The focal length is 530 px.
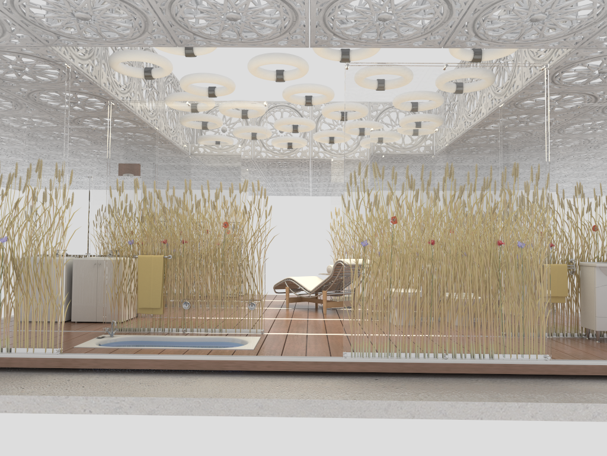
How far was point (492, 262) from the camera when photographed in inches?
181

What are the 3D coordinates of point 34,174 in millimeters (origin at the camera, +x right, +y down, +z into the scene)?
(-2393, -472, 4679)

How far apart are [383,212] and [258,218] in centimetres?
175

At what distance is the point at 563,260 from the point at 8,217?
18.5ft

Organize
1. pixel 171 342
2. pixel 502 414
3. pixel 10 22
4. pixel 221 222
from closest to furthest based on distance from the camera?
pixel 502 414 → pixel 10 22 → pixel 171 342 → pixel 221 222

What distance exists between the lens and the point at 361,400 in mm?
3895

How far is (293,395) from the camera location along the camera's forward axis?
158 inches

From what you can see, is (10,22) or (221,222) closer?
(10,22)

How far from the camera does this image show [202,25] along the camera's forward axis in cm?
438

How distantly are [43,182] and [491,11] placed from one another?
13.2 feet

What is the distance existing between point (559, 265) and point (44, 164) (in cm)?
529

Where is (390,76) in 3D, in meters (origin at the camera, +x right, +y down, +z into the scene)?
(0.78, -1.34, 4.67)

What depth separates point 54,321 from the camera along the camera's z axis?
15.2 ft

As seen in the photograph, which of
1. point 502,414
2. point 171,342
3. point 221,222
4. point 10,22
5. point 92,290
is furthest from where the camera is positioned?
point 92,290

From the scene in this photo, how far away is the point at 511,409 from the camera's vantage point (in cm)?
388

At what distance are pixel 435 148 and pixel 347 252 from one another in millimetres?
1207

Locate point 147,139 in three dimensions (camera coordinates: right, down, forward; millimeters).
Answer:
(-1760, -1002, 5946)

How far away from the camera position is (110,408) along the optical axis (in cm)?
392

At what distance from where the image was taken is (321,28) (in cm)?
440

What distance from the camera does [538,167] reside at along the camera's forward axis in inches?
182

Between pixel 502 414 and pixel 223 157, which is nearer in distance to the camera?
pixel 502 414

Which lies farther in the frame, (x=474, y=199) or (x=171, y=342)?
(x=171, y=342)

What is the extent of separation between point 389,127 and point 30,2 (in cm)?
304
